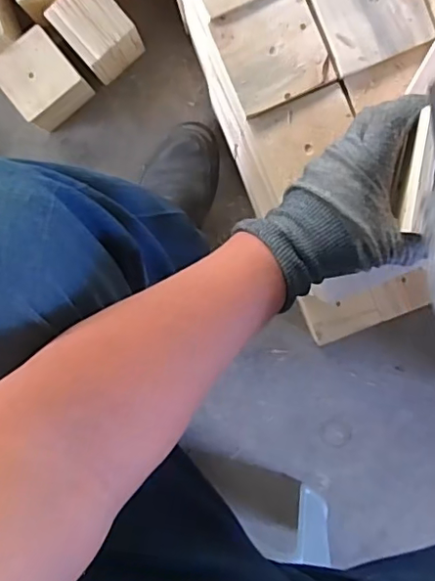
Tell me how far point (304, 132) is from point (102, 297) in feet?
0.819

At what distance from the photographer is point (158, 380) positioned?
310 millimetres

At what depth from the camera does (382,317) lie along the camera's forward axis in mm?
737

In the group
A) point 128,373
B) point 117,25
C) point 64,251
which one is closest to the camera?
point 128,373

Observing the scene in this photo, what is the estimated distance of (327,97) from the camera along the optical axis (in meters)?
0.486

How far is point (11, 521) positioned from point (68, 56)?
0.691 m

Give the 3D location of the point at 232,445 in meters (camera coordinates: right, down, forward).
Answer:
(0.022, 0.230, 0.821)

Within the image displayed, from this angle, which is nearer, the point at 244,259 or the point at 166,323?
the point at 166,323

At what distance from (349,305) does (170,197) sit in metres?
0.280

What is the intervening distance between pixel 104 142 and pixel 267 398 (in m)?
0.439

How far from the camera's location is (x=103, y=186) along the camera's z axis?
52.0cm

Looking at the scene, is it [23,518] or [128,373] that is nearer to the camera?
[23,518]

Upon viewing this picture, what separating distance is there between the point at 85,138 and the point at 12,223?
0.504 metres

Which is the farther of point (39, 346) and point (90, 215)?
point (90, 215)

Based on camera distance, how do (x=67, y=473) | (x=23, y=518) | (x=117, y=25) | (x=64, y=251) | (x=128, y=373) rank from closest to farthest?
(x=23, y=518), (x=67, y=473), (x=128, y=373), (x=64, y=251), (x=117, y=25)

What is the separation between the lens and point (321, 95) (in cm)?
48.6

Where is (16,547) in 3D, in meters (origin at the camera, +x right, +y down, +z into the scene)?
(-0.083, 0.105, 0.230)

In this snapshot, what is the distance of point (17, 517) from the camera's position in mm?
234

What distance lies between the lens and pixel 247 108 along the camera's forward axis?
1.578ft

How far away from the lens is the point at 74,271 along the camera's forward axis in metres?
0.340

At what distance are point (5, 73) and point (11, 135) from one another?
0.302ft

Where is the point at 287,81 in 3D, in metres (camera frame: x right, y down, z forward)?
(0.063, -0.186, 0.481)

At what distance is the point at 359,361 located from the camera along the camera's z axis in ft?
2.702
